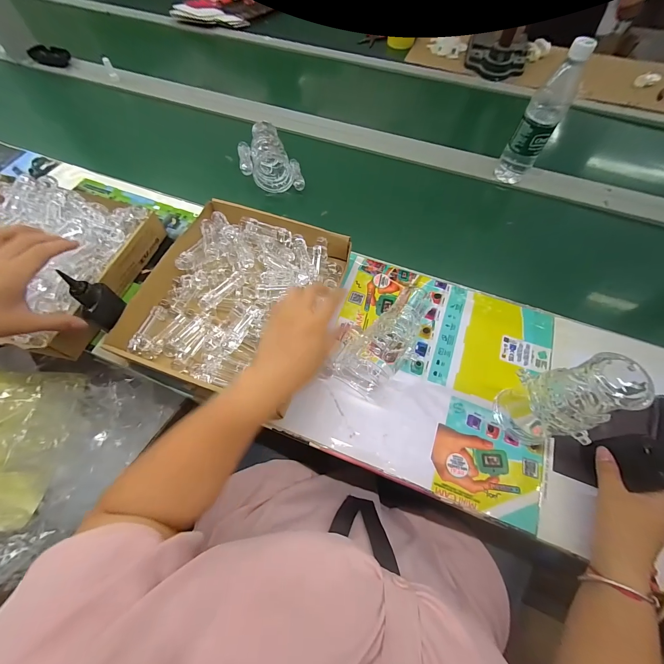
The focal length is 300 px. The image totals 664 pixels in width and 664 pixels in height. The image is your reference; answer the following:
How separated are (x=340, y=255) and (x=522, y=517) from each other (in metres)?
0.445

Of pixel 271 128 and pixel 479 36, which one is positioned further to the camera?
pixel 479 36

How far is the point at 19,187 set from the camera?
1.698ft

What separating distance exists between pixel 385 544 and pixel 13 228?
0.592 metres

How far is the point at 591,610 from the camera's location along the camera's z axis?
31.5 centimetres

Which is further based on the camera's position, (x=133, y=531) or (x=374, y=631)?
(x=133, y=531)

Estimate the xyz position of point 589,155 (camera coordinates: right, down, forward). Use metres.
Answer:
(1.155, -0.791, 1.354)

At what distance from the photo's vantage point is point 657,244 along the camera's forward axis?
0.799m

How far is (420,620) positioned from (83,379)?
67.7 cm

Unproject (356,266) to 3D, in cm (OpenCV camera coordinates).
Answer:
(4.3, -11.8, 54.0)

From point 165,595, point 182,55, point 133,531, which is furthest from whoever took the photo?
point 182,55

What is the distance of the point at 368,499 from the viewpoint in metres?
0.460

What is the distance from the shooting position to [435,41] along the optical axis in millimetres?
929

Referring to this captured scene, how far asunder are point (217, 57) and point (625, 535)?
71.16 inches

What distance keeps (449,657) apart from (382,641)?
0.163ft

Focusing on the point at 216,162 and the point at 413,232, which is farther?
the point at 216,162

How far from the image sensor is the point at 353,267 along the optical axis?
1.769 ft

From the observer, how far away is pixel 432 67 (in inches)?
34.44

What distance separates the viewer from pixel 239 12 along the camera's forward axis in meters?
1.017

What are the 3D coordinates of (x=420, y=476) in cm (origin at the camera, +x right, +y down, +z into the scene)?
(11.7, 19.0, 39.6)

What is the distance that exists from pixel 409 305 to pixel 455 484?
25.0cm

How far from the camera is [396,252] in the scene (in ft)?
2.884

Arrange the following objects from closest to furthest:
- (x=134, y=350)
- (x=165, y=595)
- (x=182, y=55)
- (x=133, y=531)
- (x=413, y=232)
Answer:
(x=165, y=595), (x=133, y=531), (x=134, y=350), (x=413, y=232), (x=182, y=55)
